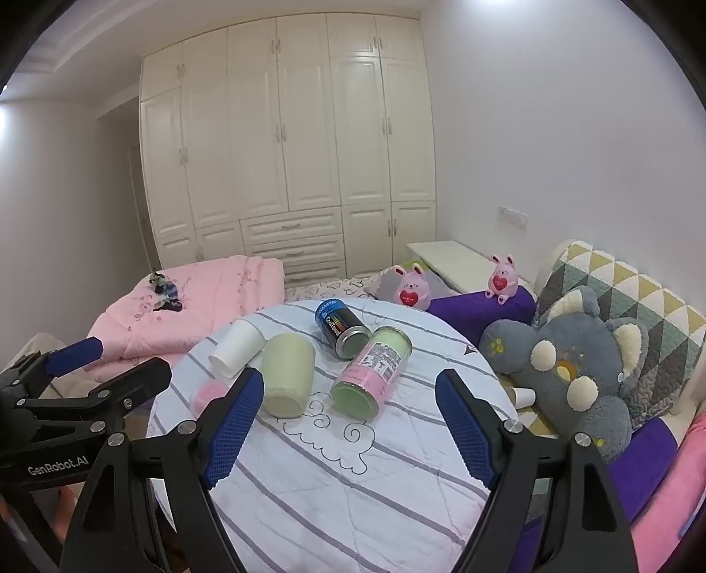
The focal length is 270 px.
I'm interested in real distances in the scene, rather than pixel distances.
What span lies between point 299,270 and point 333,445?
1.949 metres

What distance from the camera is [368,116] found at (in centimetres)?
170.5

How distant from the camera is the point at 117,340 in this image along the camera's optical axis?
30.57 inches

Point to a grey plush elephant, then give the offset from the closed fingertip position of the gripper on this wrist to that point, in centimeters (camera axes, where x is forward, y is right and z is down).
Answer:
(572, 374), offset (39.1, 59.4, 15.4)

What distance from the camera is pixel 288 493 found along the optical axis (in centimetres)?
23.4

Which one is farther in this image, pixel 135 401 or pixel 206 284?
pixel 206 284

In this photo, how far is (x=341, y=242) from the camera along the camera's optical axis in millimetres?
2120

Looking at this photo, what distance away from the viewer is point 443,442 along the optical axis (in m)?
0.280

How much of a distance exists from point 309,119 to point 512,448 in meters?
2.144

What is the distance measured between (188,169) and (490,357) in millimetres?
2245

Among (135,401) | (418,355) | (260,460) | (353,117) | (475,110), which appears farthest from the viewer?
(353,117)

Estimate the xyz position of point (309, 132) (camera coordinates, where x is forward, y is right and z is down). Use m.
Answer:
(1.705, -0.284, -1.251)

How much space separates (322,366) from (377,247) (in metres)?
1.856

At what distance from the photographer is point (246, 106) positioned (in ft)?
5.018

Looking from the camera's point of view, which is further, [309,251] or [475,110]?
[309,251]

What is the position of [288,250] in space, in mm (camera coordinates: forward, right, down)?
(2078, -466, -406)

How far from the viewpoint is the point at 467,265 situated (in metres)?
1.446

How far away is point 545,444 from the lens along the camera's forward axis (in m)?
0.062
